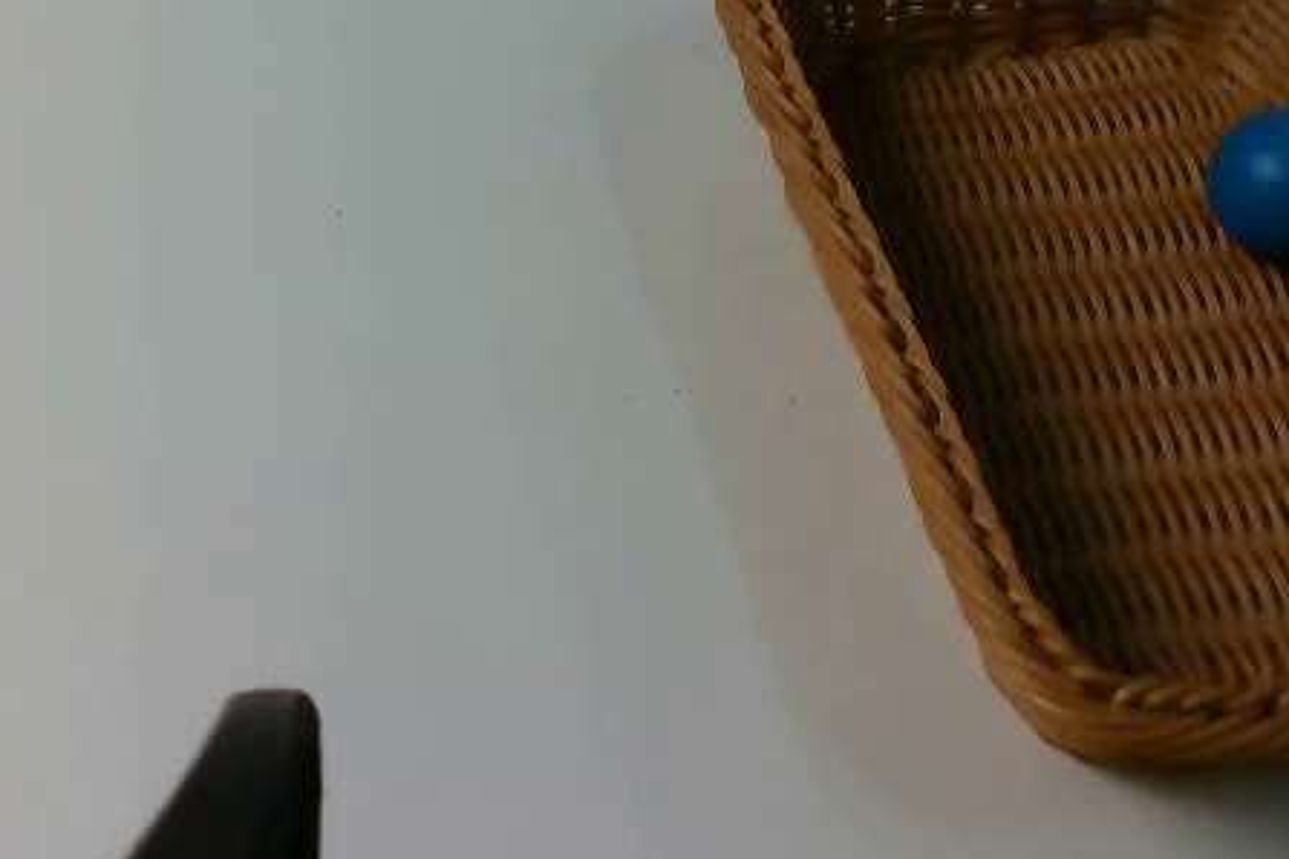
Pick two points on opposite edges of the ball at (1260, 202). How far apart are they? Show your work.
True span ≈ 4.3 cm
Opposite edges: (1260, 110), (1260, 257)
Span in the image = 257 - 110 = 147 px
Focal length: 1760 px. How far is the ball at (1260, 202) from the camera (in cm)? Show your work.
Depth = focal length × true span / span in the image = 1760 × 4.3 / 147 = 51.5 cm
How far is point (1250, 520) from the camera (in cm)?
46.4
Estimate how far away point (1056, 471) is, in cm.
47.3
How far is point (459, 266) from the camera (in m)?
0.534
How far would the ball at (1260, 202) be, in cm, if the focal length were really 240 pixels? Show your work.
Depth = focal length × true span / span in the image = 240 × 4.3 / 147 = 7.0 cm
